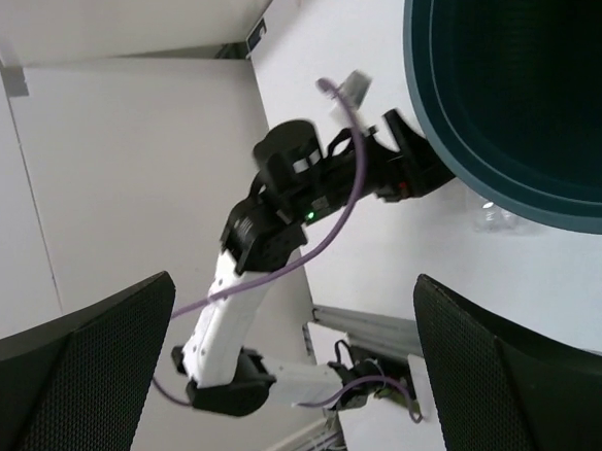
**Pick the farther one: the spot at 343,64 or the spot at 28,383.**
The spot at 343,64

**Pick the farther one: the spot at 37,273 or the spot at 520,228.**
The spot at 37,273

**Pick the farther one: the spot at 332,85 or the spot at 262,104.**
The spot at 262,104

